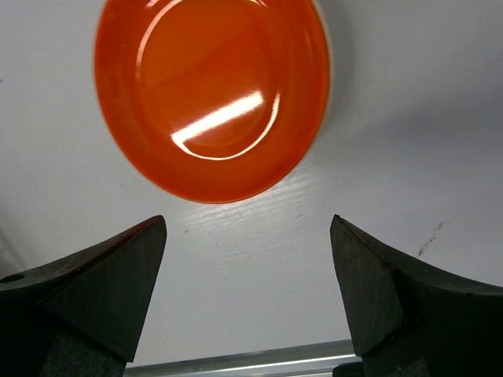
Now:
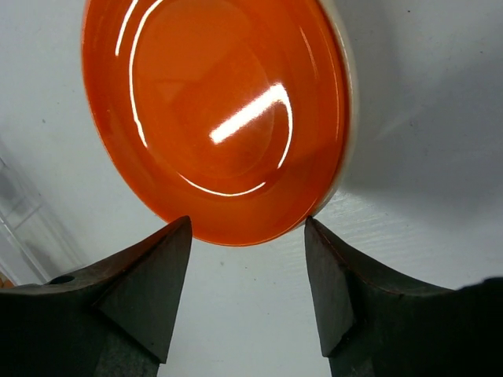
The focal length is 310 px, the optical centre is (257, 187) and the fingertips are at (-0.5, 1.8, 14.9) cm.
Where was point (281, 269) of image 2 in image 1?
[244, 232]
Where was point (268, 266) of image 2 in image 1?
[232, 229]
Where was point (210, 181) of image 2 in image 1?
[198, 145]
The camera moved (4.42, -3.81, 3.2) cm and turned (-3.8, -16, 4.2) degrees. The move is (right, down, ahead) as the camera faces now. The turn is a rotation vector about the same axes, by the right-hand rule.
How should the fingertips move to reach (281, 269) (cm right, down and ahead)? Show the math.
Same point in image 1: (244, 232)
Lens distortion: small
Corrected for the turn = (244, 232) rotated by (3.8, 16, -4.2) degrees = (334, 210)
Disparity in y = 210 - 269 = -59 px
Pixels from centre = 210 - 187 = 23 px
Depth = (focal length * move down - pixels from centre * move ahead) / disparity = (310 * (-3.81) - 23 * 3.2) / (-59) = (-1181.1 - 73.6) / (-59) = -1254.7 / (-59) = 21.3 cm
Right of the camera = (x - centre x) * depth / focal length = (281 - 257) * 21.3 / 310 = 1.6 cm
Down from the camera = (y - centre y) * depth / focal length = (269 - 187) * 21.3 / 310 = 5.6 cm
From the fingertips = (right, down, depth) - fingertips = (1.6, 5.6, 21.3) - (-0.5, 1.8, 14.9) = (2.1, 3.8, 6.4) cm
Between the fingers? no
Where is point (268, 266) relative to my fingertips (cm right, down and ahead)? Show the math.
Same point in image 1: (232, 229)
Lens distortion: small
Corrected for the turn = (232, 229) rotated by (3.8, 16, -4.2) degrees = (322, 207)
Disparity in y = 207 - 266 = -59 px
Pixels from centre = 207 - 187 = 20 px
Depth = (focal length * move down - pixels from centre * move ahead) / disparity = (310 * (-3.81) - 20 * 3.2) / (-59) = (-1181.1 - 64) / (-59) = -1245.1 / (-59) = 21.1 cm
Right of the camera = (x - centre x) * depth / focal length = (268 - 257) * 21.1 / 310 = 0.7 cm
Down from the camera = (y - centre y) * depth / focal length = (266 - 187) * 21.1 / 310 = 5.4 cm
From the fingertips = (right, down, depth) - fingertips = (0.7, 5.4, 21.1) - (-0.5, 1.8, 14.9) = (1.2, 3.6, 6.2) cm
Between the fingers? no
